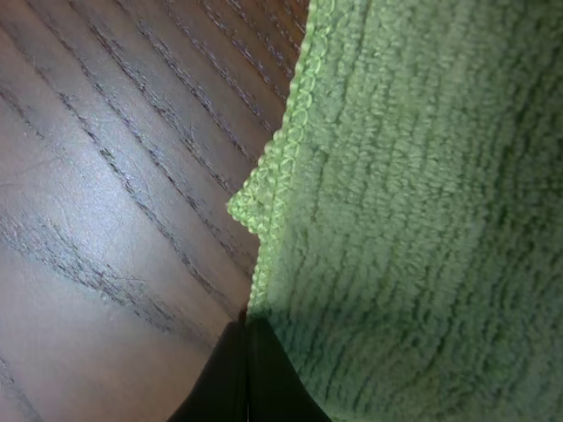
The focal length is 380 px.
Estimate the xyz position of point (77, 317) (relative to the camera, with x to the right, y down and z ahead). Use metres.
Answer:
(-0.056, 0.029, 0.099)

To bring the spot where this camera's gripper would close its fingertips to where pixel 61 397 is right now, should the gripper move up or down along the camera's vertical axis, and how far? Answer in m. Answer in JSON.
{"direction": "down", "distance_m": 0.021}

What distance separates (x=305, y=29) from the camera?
3.16 inches

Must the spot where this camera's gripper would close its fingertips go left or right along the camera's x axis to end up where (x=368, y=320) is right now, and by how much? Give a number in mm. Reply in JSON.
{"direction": "right", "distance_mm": 31}

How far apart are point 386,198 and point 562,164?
36 millimetres

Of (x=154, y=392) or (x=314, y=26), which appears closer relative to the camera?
(x=314, y=26)

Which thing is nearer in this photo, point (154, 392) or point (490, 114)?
point (490, 114)

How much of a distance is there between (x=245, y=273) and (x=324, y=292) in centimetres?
2.0

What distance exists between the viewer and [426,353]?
97 millimetres

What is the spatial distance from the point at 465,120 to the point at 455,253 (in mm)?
29

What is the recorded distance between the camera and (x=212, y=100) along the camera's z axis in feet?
0.277

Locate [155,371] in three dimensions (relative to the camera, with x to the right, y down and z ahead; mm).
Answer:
(-35, 44, 102)

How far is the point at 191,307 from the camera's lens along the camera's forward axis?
0.097 metres

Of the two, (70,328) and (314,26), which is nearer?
(314,26)

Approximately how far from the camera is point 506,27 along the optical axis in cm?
7.7

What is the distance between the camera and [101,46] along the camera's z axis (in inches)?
3.23

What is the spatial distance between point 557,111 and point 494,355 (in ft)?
0.186

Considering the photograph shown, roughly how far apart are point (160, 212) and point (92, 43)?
42 mm

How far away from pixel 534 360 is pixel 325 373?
0.049m

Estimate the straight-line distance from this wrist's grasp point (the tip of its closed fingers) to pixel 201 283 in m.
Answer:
0.019

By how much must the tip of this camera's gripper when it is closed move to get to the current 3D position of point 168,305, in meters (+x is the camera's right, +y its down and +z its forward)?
(-0.020, -0.010, 0.003)

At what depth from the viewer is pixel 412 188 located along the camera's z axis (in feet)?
0.281

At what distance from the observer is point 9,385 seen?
0.345ft

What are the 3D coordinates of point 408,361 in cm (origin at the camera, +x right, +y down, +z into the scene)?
(3.1, 3.7, 9.8)

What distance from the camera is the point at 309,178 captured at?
8.5cm
